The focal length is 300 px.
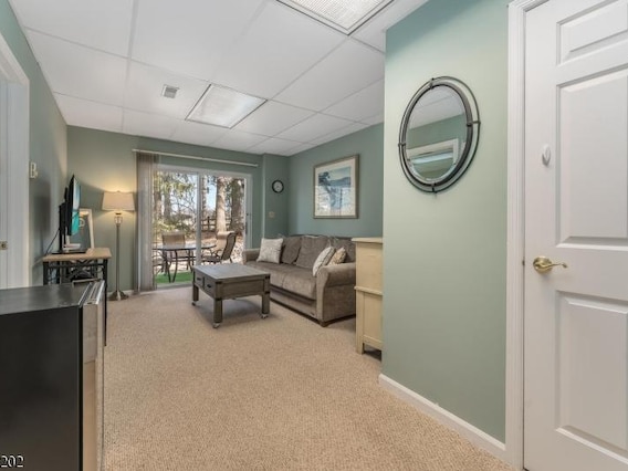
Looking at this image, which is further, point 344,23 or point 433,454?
point 344,23

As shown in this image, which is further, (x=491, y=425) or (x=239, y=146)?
(x=239, y=146)

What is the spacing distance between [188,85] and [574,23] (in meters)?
2.86

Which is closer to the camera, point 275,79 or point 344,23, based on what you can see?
point 344,23

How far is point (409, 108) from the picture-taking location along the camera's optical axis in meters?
1.85

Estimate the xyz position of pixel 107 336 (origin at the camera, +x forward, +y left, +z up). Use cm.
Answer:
(288, 198, -97)

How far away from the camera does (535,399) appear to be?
1308 mm

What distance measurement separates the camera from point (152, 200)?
15.4 feet

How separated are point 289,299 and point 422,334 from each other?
2266 mm

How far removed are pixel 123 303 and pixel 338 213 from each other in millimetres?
3252

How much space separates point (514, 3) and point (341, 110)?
220 centimetres

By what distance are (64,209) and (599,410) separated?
4.09m

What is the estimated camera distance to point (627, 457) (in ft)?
3.60

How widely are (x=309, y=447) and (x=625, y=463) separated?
1270 mm

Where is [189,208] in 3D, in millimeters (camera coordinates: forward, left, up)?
(5201, 2161, 472)

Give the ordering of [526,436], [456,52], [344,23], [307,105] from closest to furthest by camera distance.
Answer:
[526,436] < [456,52] < [344,23] < [307,105]

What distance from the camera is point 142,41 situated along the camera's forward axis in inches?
85.9

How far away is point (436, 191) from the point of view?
5.59 feet

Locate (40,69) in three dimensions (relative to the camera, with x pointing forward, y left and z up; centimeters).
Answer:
(258, 235, 143)

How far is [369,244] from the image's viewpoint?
248 centimetres

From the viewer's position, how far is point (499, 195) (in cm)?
142

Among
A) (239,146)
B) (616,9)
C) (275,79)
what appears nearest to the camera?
(616,9)

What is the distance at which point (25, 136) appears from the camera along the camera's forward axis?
2210 mm
